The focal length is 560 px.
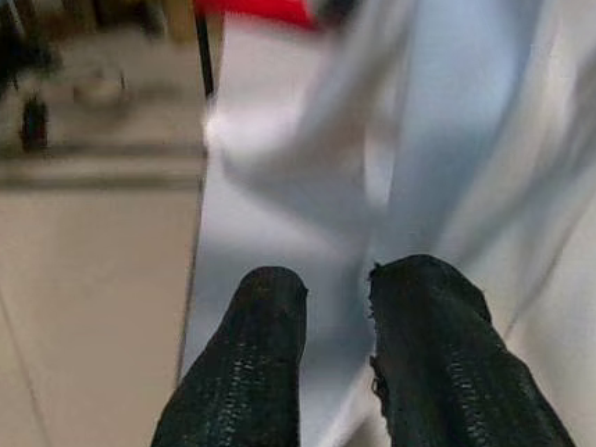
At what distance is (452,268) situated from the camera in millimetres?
89

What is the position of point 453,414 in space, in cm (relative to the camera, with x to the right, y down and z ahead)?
(1.7, 2.1, 6.1)

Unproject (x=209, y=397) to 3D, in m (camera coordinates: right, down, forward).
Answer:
(-0.010, 0.020, 0.064)

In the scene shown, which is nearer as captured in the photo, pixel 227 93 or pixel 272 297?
pixel 272 297

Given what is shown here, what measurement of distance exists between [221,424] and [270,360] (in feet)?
0.036

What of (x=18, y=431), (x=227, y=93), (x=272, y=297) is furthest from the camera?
(x=18, y=431)

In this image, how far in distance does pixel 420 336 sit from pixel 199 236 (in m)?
0.183

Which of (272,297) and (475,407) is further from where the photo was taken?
(272,297)

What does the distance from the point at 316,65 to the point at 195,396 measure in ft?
0.942

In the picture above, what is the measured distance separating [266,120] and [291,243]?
8.9 cm

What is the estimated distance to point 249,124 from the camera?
0.296 m

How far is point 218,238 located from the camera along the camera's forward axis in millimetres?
242

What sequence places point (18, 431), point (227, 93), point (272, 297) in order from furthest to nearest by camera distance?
point (18, 431)
point (227, 93)
point (272, 297)

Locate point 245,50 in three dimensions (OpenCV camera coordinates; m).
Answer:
(-0.034, -0.109, 0.356)

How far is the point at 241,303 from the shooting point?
0.280ft

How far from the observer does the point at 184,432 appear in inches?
2.42

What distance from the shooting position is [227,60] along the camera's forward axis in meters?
0.350

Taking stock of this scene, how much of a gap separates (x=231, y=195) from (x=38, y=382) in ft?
2.782

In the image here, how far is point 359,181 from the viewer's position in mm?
256

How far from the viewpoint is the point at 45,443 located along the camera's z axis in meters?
0.890

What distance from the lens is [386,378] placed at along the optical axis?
3.02 inches

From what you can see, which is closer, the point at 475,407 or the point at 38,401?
the point at 475,407

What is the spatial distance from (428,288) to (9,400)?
1.026 m
